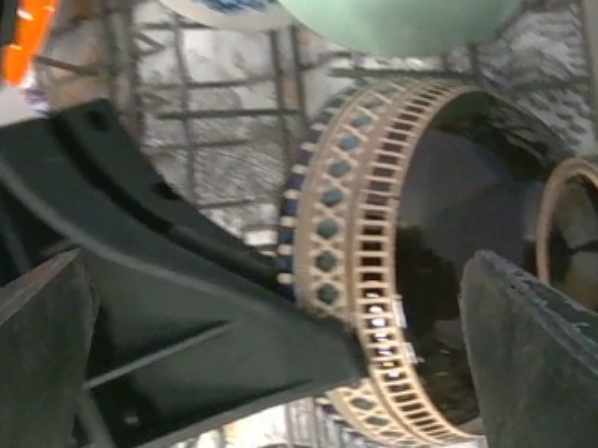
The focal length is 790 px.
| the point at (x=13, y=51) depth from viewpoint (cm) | 37.9 |
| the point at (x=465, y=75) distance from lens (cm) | 30.7 |
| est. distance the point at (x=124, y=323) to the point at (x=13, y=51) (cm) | 21.2 |
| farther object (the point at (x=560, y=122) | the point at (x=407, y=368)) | point at (x=560, y=122) |
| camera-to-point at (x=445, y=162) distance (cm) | 19.9 |
